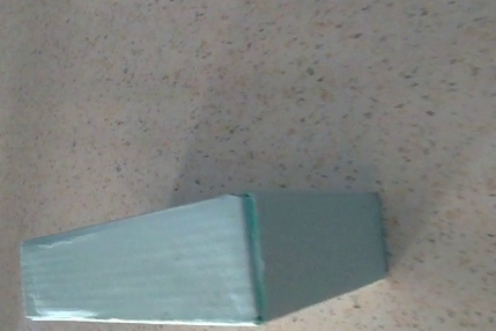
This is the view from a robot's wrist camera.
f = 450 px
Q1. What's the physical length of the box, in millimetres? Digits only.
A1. 179

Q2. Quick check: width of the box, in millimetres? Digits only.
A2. 40

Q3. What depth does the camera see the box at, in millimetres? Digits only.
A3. 151

